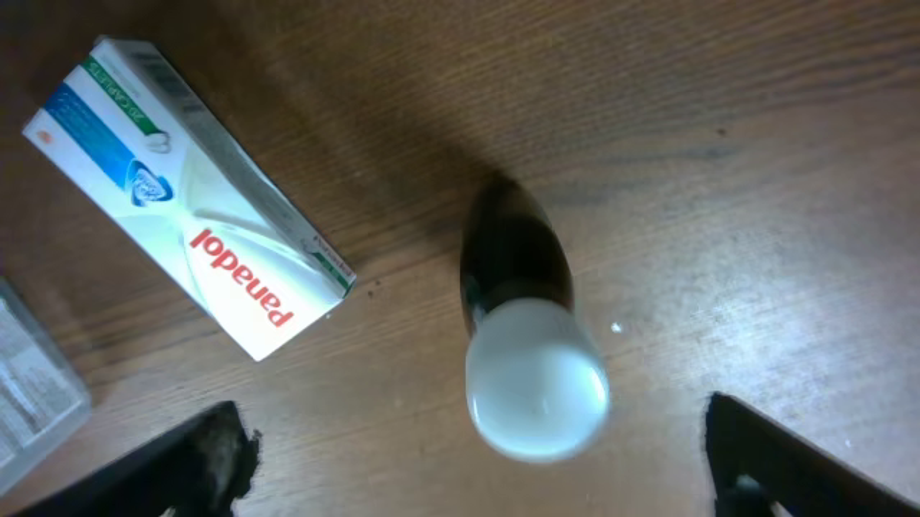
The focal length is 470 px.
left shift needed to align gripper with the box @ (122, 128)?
yes
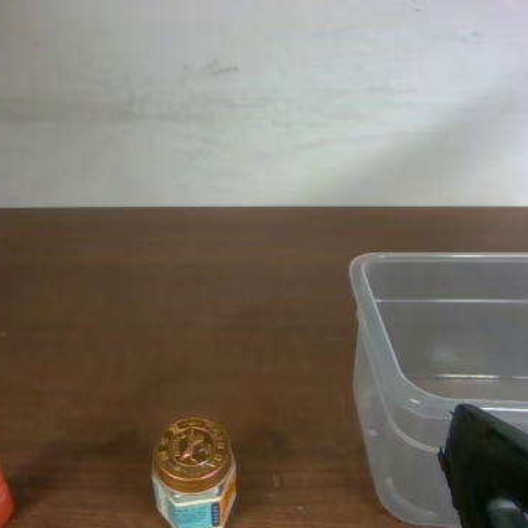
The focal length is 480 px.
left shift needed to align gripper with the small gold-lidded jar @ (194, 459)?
yes
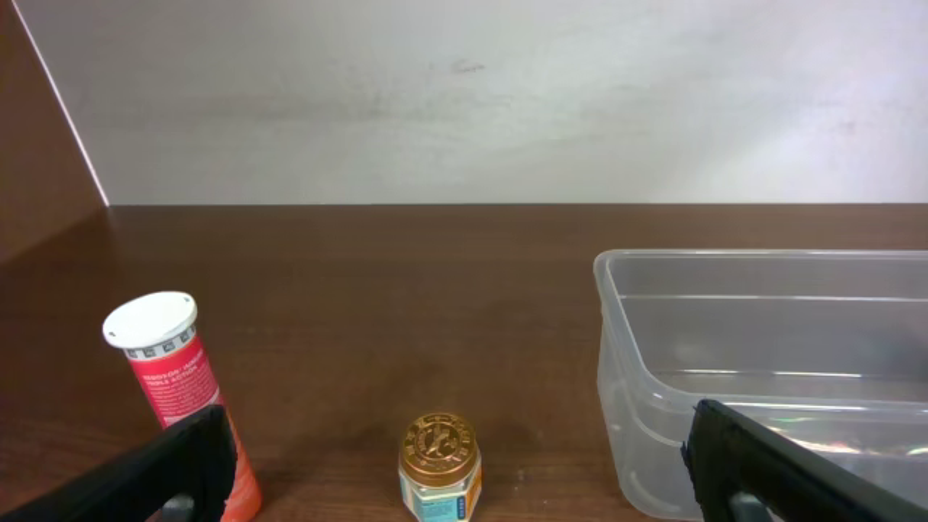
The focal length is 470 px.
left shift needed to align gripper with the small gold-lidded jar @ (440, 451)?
yes
